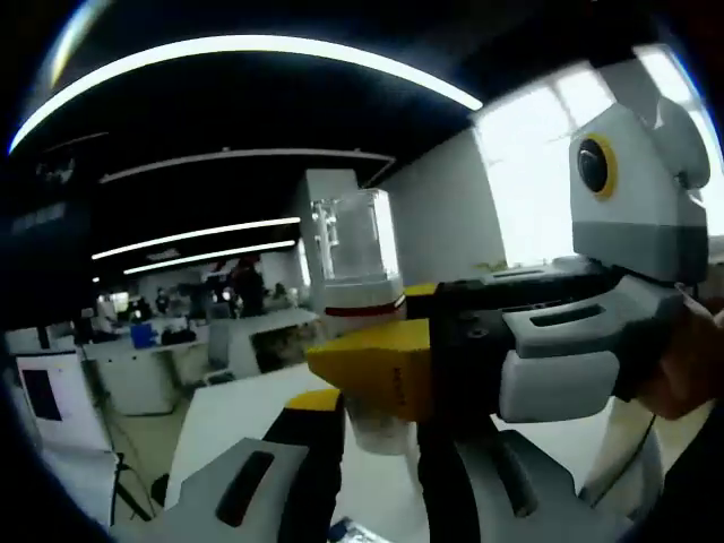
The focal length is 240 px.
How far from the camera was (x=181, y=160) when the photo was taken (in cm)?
191.6

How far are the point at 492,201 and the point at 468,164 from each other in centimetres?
55.4

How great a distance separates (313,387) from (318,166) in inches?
119.35

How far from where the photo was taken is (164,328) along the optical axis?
2.008m

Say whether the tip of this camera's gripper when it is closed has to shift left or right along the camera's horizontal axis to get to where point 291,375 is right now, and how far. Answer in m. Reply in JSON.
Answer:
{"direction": "left", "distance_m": 0.346}

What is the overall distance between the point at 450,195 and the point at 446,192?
0.080 meters

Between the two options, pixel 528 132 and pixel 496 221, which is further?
pixel 496 221

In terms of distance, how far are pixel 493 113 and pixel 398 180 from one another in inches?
72.49

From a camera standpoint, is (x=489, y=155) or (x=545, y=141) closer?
(x=545, y=141)

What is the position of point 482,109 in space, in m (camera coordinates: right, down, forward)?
(1.338, -1.863, 2.088)

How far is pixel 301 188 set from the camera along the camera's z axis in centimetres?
316.9

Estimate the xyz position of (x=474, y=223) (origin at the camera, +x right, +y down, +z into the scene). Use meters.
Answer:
(1.255, -0.542, 2.575)

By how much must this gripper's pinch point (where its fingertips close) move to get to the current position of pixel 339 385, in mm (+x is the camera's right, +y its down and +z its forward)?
(-7, -11, -48)

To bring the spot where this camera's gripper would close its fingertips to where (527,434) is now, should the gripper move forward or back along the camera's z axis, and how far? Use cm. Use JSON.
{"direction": "forward", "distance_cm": 22.0}

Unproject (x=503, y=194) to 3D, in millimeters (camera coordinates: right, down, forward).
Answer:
(1473, -816, 2193)

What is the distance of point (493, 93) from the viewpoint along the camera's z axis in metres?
1.895

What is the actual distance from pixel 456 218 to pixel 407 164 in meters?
1.194

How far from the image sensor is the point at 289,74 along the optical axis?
1616 mm

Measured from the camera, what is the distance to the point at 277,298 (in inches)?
152.19

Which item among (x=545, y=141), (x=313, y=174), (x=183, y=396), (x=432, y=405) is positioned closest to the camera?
(x=432, y=405)

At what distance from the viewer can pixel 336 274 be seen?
0.086 metres

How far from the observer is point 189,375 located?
193.9cm

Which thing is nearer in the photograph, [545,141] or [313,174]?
[545,141]

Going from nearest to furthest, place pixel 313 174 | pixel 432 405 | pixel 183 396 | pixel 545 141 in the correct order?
pixel 432 405 → pixel 545 141 → pixel 183 396 → pixel 313 174

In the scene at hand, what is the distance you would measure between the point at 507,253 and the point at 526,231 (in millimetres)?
342

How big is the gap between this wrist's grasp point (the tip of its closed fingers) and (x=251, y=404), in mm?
861

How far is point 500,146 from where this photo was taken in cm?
207.8
